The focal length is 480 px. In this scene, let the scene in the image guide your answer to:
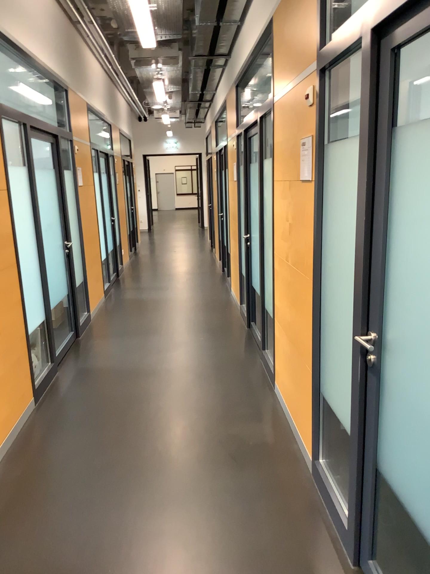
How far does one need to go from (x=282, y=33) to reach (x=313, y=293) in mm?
1404

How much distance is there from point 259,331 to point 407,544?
2.87 m

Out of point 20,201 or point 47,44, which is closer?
point 20,201

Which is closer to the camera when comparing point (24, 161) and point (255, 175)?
point (24, 161)

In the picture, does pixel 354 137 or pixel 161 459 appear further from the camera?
pixel 161 459

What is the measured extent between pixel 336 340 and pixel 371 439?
1.47 ft

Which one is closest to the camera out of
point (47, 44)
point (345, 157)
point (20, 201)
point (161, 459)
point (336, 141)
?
point (345, 157)

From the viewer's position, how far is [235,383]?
379cm

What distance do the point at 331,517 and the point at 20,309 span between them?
7.73 ft

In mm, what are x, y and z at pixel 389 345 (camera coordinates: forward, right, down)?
(1641, 606, 223)

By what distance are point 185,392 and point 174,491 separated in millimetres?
1179

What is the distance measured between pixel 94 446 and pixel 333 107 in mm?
2352

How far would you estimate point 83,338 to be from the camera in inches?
196

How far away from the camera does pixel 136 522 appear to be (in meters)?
2.29

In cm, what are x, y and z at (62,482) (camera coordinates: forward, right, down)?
(261, -83, 110)

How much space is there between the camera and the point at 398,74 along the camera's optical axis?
2516 millimetres

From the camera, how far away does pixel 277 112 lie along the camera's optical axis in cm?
272

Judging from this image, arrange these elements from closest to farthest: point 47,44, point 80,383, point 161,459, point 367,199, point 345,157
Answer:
1. point 367,199
2. point 345,157
3. point 161,459
4. point 80,383
5. point 47,44

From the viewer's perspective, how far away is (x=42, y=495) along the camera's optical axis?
8.23 feet

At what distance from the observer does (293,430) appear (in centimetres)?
302

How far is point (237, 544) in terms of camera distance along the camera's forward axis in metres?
2.13

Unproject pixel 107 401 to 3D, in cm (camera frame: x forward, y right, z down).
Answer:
(355, -79, 90)

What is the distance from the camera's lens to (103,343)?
4820 mm
